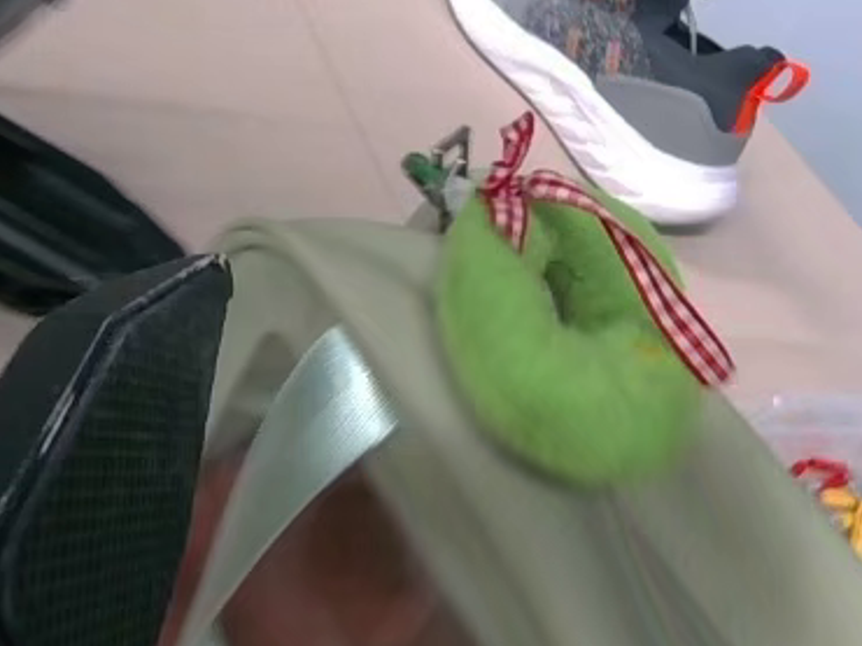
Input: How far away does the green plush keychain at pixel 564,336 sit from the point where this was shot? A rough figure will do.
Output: 17 cm.
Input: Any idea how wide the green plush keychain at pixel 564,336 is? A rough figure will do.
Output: 6 cm.
